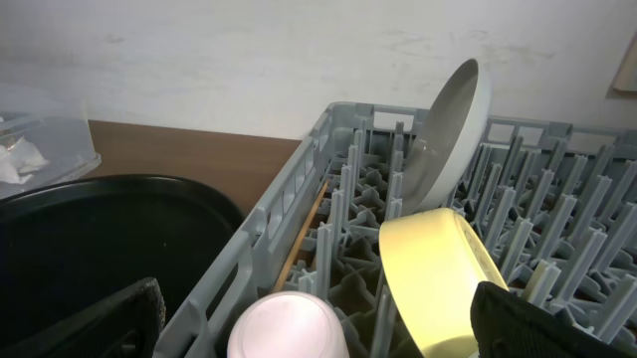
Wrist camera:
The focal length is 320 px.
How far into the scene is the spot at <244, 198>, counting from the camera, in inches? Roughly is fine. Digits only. 18
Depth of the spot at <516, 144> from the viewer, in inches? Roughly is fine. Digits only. 18
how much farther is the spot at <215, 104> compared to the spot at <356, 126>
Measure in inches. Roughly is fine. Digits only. 4
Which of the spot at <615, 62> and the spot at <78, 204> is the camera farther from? spot at <615, 62>
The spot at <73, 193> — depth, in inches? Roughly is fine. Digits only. 17
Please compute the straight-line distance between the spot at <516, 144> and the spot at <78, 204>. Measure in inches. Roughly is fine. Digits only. 24
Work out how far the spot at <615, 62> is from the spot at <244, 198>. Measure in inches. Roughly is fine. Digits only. 24
